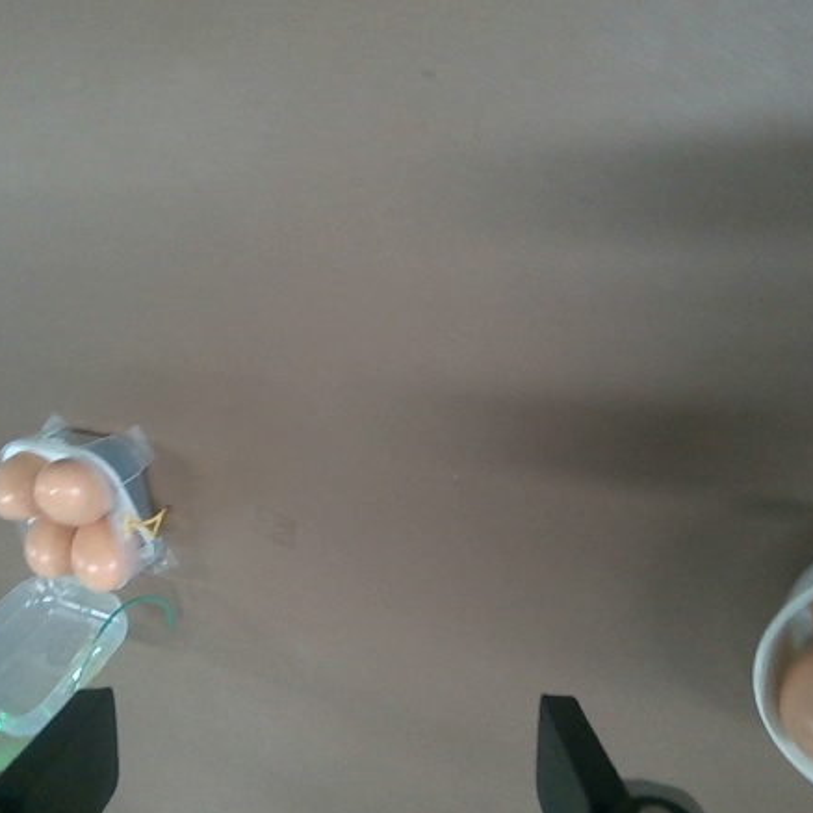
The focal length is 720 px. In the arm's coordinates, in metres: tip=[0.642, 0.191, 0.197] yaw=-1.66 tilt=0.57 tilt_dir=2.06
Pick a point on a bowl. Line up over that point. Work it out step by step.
Bowl: pixel (767, 678)
Going straight down, the gripper lands at: (560, 419)
Error right in the image ≈ 0.101 m
Error up in the image ≈ -0.080 m
Image right, in the arm's axes = (cos(yaw), sin(yaw)) = (cos(-1.66), sin(-1.66)) = (-0.089, -0.996)
Image up, in the arm's axes = (-sin(yaw), cos(yaw)) = (0.996, -0.089)
Move = error right × image right + error up × image up = 0.101 × (-0.089, -0.996) + (-0.080) × (0.996, -0.089) = (-0.089, -0.093) m
Target = tip + move = (0.642, 0.191) + (-0.089, -0.093) = (0.553, 0.098) m
Distance to move = √((-0.089)² + (-0.093)²) = 0.129 m
Lined up already (within 0.02 m)? 0.129 ≥ 0.02, so no
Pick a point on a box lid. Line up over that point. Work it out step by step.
Box lid: pixel (26, 658)
Going straight down, the gripper lands at: (560, 419)
Error right in the image ≈ -0.316 m
Error up in the image ≈ -0.194 m
Image right, in the arm's axes = (cos(yaw), sin(yaw)) = (cos(-1.66), sin(-1.66)) = (-0.089, -0.996)
Image up, in the arm's axes = (-sin(yaw), cos(yaw)) = (0.996, -0.089)
Move = error right × image right + error up × image up = -0.316 × (-0.089, -0.996) + (-0.194) × (0.996, -0.089) = (-0.165, 0.332) m
Target = tip + move = (0.642, 0.191) + (-0.165, 0.332) = (0.477, 0.523) m
Distance to move = √((-0.165)² + 0.332²) = 0.371 m
Lined up already (within 0.02 m)? 0.371 ≥ 0.02, so no
